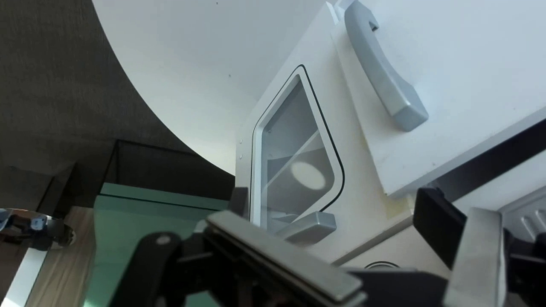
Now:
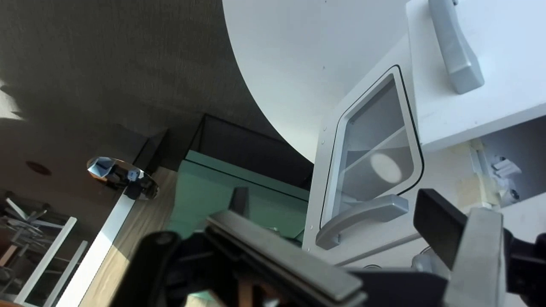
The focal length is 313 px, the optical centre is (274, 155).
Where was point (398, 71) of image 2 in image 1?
[304, 71]
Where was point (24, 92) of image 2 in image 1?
out of view
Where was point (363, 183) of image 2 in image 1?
[289, 195]
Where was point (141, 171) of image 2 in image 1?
[49, 217]
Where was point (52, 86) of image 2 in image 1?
out of view
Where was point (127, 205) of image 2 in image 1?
[38, 259]
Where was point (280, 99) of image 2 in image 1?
[189, 115]
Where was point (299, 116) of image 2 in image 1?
[214, 130]
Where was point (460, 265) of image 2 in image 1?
on the gripper
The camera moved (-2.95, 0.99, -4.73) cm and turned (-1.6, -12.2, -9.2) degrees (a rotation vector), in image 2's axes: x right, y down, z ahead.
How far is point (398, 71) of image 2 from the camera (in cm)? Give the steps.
Match in image 1: (304, 71)
Lens distortion: small
Corrected for the turn = (304, 71) rotated by (1.6, 12.2, 9.2) degrees = (389, 69)
Disparity in x = 389 - 398 = -9 px, too small to triangulate
Depth by eye ≈ 39.7 cm
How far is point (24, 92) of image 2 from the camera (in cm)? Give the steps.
Match in image 1: out of view, so can't triangulate
Depth by eye ≈ 206.1 cm
